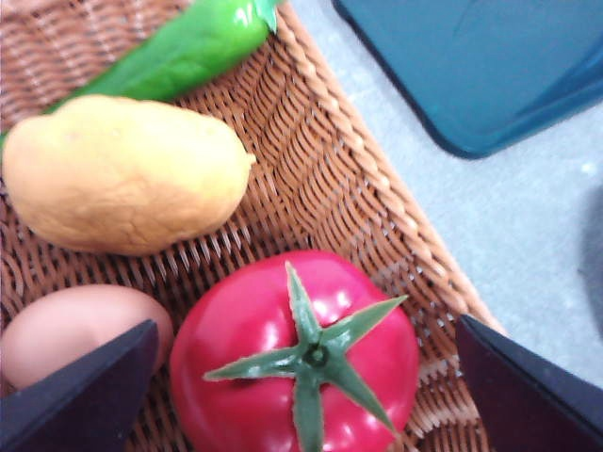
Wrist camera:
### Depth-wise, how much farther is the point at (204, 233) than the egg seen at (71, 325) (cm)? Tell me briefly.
Approximately 3.1 cm.

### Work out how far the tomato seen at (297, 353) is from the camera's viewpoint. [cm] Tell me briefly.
Maybe 12.7 cm.

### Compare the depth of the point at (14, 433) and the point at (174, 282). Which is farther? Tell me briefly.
The point at (174, 282).

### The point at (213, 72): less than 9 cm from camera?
no

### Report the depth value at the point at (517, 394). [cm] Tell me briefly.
The depth is 9.1 cm.

